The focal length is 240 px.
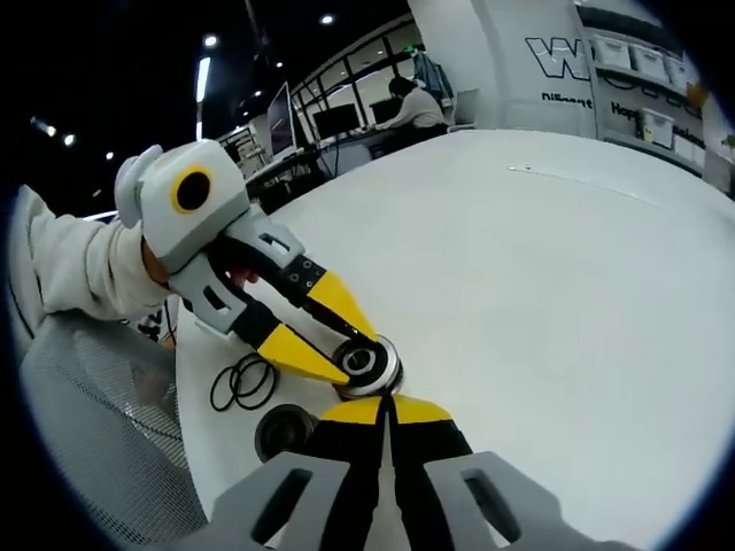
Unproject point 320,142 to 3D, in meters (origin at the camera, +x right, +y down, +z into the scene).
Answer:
(-0.646, -1.585, 2.387)

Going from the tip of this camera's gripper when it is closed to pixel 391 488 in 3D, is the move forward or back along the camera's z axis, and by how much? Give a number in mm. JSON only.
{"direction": "back", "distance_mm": 40}

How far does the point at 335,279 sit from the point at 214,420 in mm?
155

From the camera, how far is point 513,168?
35.4cm

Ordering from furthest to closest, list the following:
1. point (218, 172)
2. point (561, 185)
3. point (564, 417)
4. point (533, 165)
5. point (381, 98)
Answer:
1. point (381, 98)
2. point (533, 165)
3. point (561, 185)
4. point (218, 172)
5. point (564, 417)

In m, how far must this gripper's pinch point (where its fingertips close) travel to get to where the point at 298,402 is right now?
0.060

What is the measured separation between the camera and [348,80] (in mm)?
3171

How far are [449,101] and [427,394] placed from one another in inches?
99.70

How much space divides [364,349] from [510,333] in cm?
8.9

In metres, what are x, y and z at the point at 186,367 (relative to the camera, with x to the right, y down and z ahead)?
(-0.214, 0.096, 0.198)

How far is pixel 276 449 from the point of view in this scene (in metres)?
0.096

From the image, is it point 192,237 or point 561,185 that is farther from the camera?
point 561,185

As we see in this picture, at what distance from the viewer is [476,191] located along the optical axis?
12.16 inches

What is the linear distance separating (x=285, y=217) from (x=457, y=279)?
0.416 m

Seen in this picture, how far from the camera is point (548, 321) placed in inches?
5.00

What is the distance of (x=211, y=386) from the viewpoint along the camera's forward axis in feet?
0.545

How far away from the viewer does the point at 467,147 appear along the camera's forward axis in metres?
0.558

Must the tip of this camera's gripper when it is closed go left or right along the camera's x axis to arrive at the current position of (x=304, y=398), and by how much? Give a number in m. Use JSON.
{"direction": "left", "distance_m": 0.051}

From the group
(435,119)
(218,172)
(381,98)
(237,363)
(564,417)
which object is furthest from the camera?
(381,98)

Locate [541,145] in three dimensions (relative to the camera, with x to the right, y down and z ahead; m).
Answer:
(0.442, -0.371, 0.470)

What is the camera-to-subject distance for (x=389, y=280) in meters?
0.209

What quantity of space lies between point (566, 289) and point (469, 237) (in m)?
0.111

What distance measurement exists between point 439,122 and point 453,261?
2111mm

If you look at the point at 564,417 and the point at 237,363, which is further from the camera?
the point at 237,363

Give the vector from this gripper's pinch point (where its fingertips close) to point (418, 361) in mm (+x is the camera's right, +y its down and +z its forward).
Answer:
(20, -14, 15)

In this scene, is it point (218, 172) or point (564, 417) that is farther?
point (218, 172)

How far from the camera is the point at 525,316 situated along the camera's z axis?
137 millimetres
